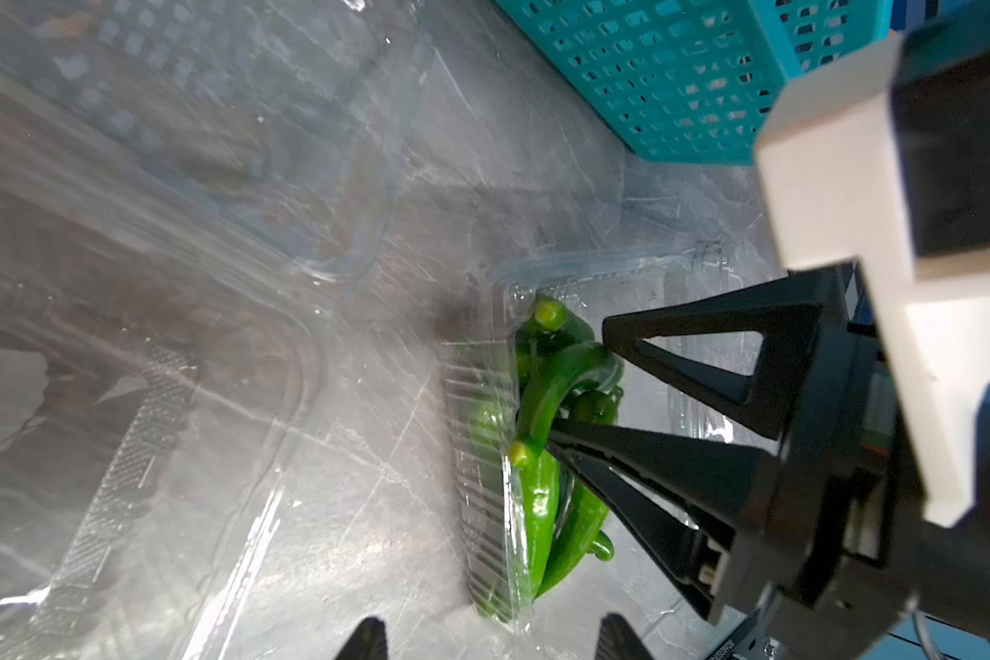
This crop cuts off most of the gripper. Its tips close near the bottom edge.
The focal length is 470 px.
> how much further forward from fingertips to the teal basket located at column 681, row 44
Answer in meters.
0.153 meters
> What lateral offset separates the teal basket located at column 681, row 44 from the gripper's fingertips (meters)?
right by 0.071 meters
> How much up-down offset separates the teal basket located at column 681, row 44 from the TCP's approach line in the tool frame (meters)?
up by 0.113 meters
